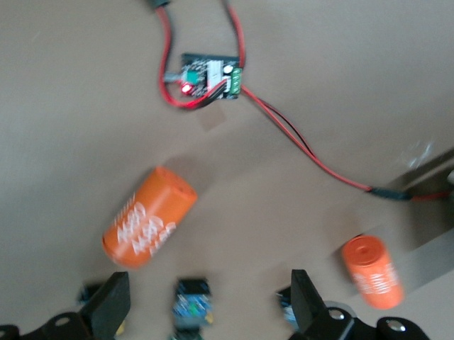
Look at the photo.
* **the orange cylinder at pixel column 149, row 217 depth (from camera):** 9 inches
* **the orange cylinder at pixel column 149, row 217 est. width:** 2 inches
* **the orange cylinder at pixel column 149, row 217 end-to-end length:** 4 inches
